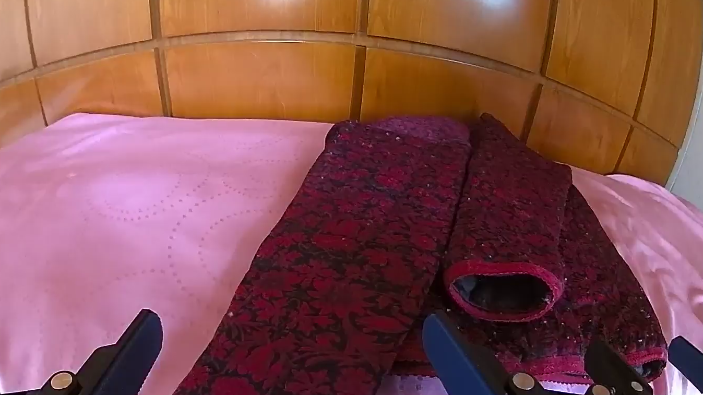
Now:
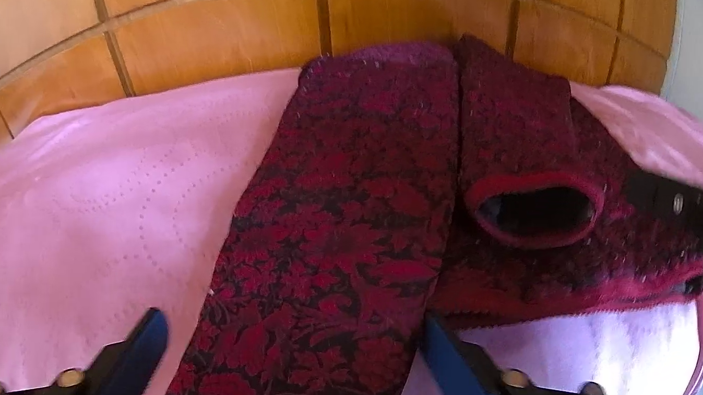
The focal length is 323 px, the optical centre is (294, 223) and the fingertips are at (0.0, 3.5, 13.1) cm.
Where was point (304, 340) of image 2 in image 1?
[301, 361]
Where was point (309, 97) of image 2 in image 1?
[333, 161]
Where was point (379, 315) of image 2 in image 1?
[359, 352]
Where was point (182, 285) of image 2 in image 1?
[202, 304]
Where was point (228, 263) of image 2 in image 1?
[248, 294]
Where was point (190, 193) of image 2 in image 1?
[217, 227]
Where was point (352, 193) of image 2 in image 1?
[355, 257]
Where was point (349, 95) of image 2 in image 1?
[368, 165]
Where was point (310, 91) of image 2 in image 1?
[335, 156]
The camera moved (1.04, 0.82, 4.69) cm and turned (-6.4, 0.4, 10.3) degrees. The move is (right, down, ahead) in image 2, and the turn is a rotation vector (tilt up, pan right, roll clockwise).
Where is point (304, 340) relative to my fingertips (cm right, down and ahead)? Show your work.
In image 1: (301, 361)
Lens distortion: too large to triangulate
Depth ≈ 13.7 cm
Right of the camera ≈ 0.4 cm
Down from the camera ≈ 5.2 cm
From the fingertips = (right, down, depth) - fingertips = (0.4, 5.2, 13.7) - (0.0, 3.5, 13.1) = (0.4, 1.7, 0.6) cm
Would the fingertips close on that exact spot? no
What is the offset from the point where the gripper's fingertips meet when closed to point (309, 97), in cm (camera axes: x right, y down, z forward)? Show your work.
In image 1: (333, 161)
Lens distortion: too large to triangulate
Depth ≈ 31.1 cm
Right of the camera ≈ 1.5 cm
Down from the camera ≈ -12.8 cm
From the fingertips = (right, down, depth) - fingertips = (1.5, -12.8, 31.1) - (0.0, 3.5, 13.1) = (1.5, -16.3, 18.0) cm
Would the fingertips close on that exact spot? no
